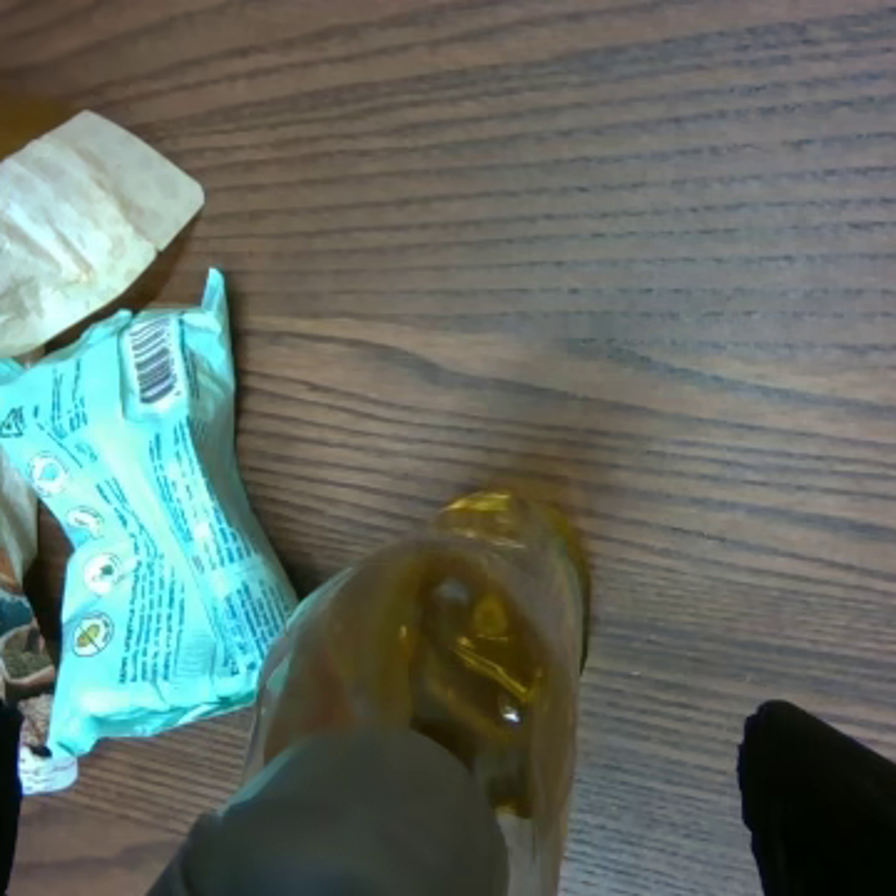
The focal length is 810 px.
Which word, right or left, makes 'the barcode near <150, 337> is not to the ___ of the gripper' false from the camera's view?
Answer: Left
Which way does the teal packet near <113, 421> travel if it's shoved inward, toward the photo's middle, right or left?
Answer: Right
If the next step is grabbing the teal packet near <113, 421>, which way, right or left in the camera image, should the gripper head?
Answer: Left
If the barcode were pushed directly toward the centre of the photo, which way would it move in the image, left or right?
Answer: Right
